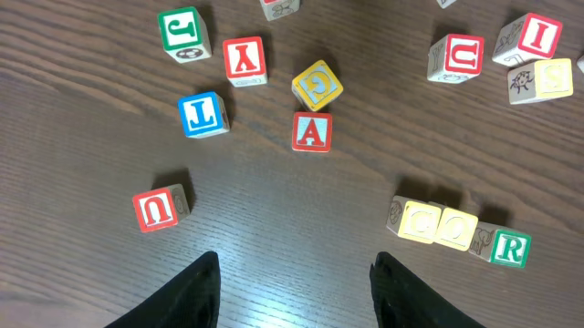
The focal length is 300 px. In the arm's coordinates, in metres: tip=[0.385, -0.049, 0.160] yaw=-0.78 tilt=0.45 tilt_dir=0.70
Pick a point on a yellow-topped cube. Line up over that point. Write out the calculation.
Yellow-topped cube: pixel (317, 87)
Going straight down, the gripper lands at: (284, 200)
Offset right in the picture ≈ 0.024 m
Offset up in the picture ≈ 0.093 m
Picture right, in the arm's axes = (cos(yaw), sin(yaw)) = (cos(-0.78), sin(-0.78)) = (0.711, -0.703)
Picture up, in the arm's axes = (-sin(yaw), cos(yaw)) = (0.703, 0.711)
Move = offset right * picture right + offset up * picture up = 0.024 * (0.711, -0.703) + 0.093 * (0.703, 0.711) = (0.082, 0.049) m
Target = tip + move = (0.385, -0.049) + (0.082, 0.049) = (0.467, 0.000) m
Distance to move = sqrt(0.082^2 + 0.049^2) = 0.096 m
Lined up to begin with (within 0.02 m)? 0.096 >= 0.02, so no
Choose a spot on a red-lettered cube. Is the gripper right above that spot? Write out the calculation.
Red-lettered cube: pixel (242, 49)
Going straight down, the gripper lands at: (284, 200)
Offset right in the picture ≈ -0.034 m
Offset up in the picture ≈ 0.120 m
Picture right, in the arm's axes = (cos(yaw), sin(yaw)) = (cos(-0.78), sin(-0.78)) = (0.711, -0.703)
Picture up, in the arm's axes = (-sin(yaw), cos(yaw)) = (0.703, 0.711)
Move = offset right * picture right + offset up * picture up = -0.034 * (0.711, -0.703) + 0.120 * (0.703, 0.711) = (0.060, 0.109) m
Target = tip + move = (0.385, -0.049) + (0.060, 0.109) = (0.445, 0.060) m
Distance to move = sqrt(0.060^2 + 0.109^2) = 0.124 m
Lined up (within 0.02 m)? 0.124 >= 0.02, so no
